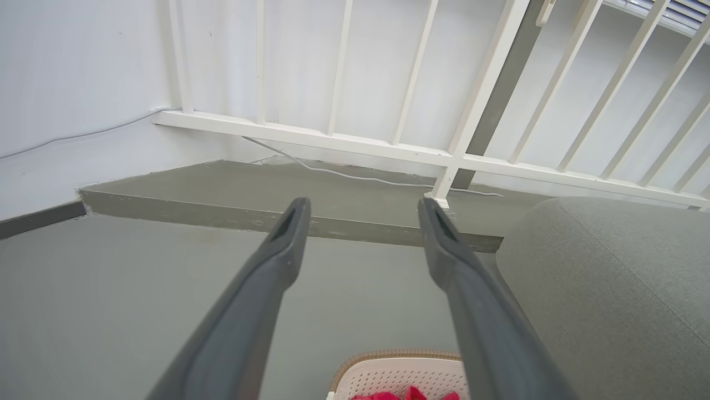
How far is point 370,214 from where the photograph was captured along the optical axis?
811 mm

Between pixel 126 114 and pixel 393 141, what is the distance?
69.3cm

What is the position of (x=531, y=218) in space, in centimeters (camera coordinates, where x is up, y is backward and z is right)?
(-6.0, -60.1, 39.6)

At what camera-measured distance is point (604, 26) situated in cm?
78.2

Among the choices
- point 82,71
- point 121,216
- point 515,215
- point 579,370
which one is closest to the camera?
point 579,370

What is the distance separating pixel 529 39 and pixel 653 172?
65.1cm

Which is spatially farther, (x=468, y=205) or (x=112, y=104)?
(x=468, y=205)

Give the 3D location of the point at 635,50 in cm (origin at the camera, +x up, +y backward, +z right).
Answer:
(38.1, -69.0, 76.3)

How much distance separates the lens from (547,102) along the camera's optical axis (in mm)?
752

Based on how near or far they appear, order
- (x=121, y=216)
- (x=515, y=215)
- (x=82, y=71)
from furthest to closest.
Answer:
(x=515, y=215) > (x=121, y=216) > (x=82, y=71)

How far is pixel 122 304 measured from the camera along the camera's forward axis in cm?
52.4

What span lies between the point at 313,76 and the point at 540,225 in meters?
0.779

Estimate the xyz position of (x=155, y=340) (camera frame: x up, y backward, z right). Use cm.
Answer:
(-27.6, -48.4, -36.8)

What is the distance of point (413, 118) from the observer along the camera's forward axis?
3.293ft

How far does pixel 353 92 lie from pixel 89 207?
83.4cm

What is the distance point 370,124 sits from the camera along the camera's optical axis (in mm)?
1015

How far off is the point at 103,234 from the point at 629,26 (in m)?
1.600

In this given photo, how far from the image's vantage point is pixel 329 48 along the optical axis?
866mm

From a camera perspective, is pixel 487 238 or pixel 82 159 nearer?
pixel 82 159

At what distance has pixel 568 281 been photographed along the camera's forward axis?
477 mm

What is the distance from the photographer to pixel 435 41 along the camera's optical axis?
0.871m

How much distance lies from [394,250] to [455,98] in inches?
23.57

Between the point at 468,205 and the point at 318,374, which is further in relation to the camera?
the point at 468,205
